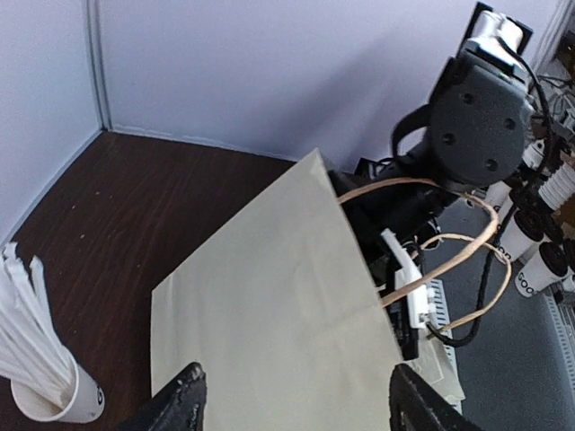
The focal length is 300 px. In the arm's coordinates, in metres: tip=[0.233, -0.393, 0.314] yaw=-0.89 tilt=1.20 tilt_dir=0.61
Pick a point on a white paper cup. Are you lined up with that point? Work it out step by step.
White paper cup: pixel (84, 409)
Where the gripper would land, going straight down: (271, 416)
Error right in the image ≈ -0.193 m
Error up in the image ≈ -0.011 m (measured in the arm's xy plane; from this camera angle, the point appears above the landing spot)
Image right, in the arm's axes = (cos(yaw), sin(yaw)) = (cos(-0.89), sin(-0.89)) = (0.629, -0.777)
Image up, in the arm's axes = (-sin(yaw), cos(yaw)) = (0.777, 0.629)
Move = error right · image right + error up · image up = -0.193 · (0.629, -0.777) + (-0.011) · (0.777, 0.629) = (-0.130, 0.143) m
Target = tip + move = (0.233, -0.393) + (-0.130, 0.143) = (0.103, -0.250) m
Length of the move = √((-0.130)² + 0.143²) = 0.193 m
Lined up (within 0.02 m)? 0.193 ≥ 0.02, so no
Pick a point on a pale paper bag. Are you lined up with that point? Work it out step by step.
Pale paper bag: pixel (272, 305)
Where the gripper would land, going straight down: (271, 416)
Error right in the image ≈ -0.004 m
Error up in the image ≈ 0.071 m
Image right, in the arm's axes = (cos(yaw), sin(yaw)) = (cos(-0.89), sin(-0.89)) = (0.629, -0.777)
Image up, in the arm's axes = (-sin(yaw), cos(yaw)) = (0.777, 0.629)
Move = error right · image right + error up · image up = -0.004 · (0.629, -0.777) + 0.071 · (0.777, 0.629) = (0.053, 0.048) m
Target = tip + move = (0.233, -0.393) + (0.053, 0.048) = (0.286, -0.345) m
Length of the move = √(0.053² + 0.048²) = 0.072 m
Lined up (within 0.02 m)? 0.072 ≥ 0.02, so no
